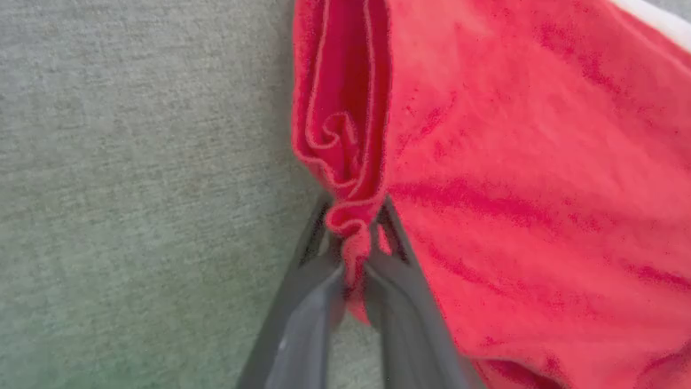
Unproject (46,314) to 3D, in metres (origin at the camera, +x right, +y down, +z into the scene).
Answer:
(-0.065, 0.026, 0.093)

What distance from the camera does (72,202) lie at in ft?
0.32

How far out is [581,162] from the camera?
0.16 m

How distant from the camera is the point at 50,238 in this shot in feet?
0.31

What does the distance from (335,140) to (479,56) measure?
0.245ft

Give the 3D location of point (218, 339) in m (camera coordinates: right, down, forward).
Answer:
(-0.031, 0.035, 0.107)

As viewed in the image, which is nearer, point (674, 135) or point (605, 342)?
point (605, 342)

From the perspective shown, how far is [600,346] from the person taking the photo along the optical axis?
0.500ft

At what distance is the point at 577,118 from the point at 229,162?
0.13 m

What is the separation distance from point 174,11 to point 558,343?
0.15 m

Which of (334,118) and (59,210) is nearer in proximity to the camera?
(59,210)

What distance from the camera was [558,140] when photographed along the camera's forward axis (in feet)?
0.52

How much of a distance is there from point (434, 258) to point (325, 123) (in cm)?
5.4

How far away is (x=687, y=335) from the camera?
0.584 feet

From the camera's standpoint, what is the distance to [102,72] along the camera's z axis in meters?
0.10

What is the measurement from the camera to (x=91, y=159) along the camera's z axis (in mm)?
100

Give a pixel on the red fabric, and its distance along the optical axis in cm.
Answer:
(570,177), 15.5 cm
